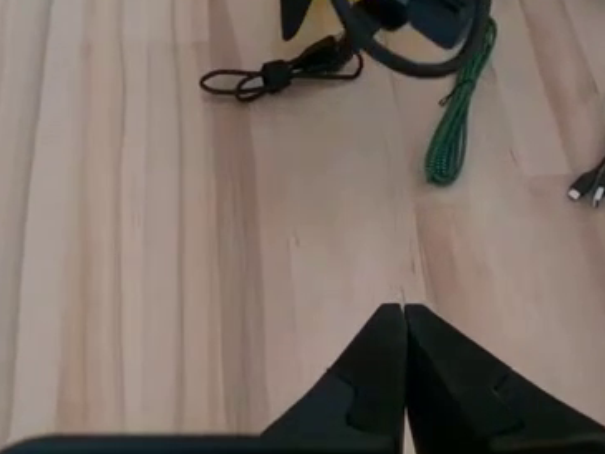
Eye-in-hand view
The z-distance from the camera to the point at [277, 251] is 359 mm.
From the viewpoint of this photo, the point at [159, 307] is 339 mm away.
The distance from the camera to the point at [201, 115] comes out to 399 mm.
A straight line from the point at [224, 226] to the point at [277, 251] would be 39 mm long.
The 3D distance between the point at [159, 307] and the point at [408, 168] comes to 198 mm.
A straight line from the point at [526, 174] to the point at [201, 115] would be 248 mm long.
The camera is separated from the point at [224, 226] by 364 mm.
